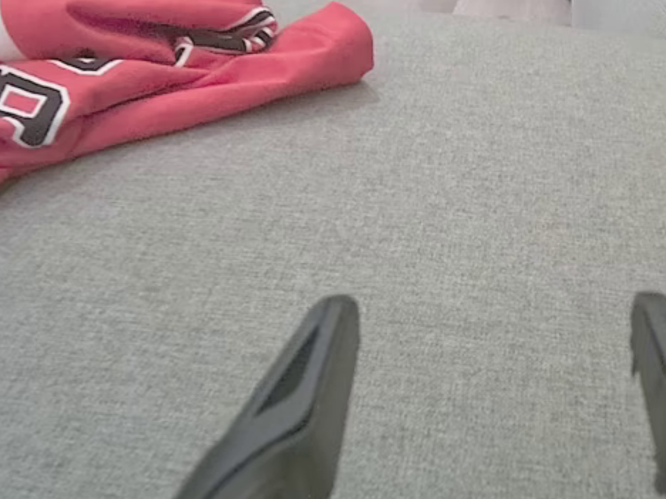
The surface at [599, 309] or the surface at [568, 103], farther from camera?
The surface at [568, 103] is farther.

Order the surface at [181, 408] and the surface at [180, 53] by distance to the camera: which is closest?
The surface at [181, 408], by the look of it.

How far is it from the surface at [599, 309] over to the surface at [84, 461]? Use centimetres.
Roughly 14.0 centimeters in a straight line.

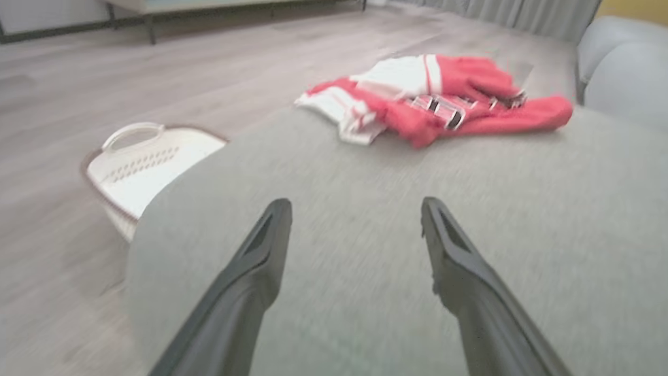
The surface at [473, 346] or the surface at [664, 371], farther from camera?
The surface at [664, 371] is farther.

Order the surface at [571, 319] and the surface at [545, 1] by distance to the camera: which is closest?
The surface at [571, 319], by the look of it.

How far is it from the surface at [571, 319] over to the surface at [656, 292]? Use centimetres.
Roughly 6.3 centimeters in a straight line.

